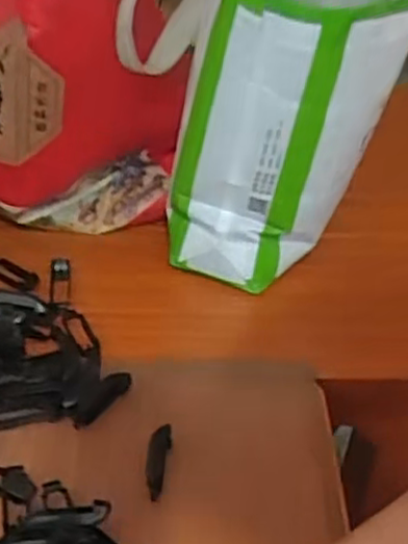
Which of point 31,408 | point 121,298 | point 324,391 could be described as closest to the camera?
point 31,408

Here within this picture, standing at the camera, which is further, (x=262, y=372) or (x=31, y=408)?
(x=262, y=372)

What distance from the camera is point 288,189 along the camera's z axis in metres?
0.640

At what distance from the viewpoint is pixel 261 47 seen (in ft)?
1.834

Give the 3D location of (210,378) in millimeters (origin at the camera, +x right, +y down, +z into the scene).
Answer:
(5, 83, 594)

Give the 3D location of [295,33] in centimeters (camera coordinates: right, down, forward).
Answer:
(6.3, -16.4, 55.1)

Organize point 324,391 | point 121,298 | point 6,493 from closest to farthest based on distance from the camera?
point 6,493 → point 324,391 → point 121,298

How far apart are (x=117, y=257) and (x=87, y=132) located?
116 mm

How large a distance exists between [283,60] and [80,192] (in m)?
0.243

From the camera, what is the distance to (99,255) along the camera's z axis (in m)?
0.720

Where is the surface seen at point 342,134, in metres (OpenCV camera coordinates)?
(0.112, -0.110, 0.635)

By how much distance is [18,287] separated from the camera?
2.143 ft

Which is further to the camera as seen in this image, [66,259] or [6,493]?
[66,259]

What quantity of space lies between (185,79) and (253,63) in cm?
14.8

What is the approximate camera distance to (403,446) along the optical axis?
726 millimetres

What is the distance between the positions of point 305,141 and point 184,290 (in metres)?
0.165

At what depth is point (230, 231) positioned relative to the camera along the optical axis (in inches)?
25.88

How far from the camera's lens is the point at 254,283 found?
2.233ft

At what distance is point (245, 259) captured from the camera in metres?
0.666

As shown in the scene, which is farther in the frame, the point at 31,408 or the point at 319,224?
the point at 319,224

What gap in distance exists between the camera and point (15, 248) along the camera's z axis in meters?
0.696

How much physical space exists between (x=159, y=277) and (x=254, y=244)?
8.9 centimetres

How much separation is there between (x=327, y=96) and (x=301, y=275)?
0.176m
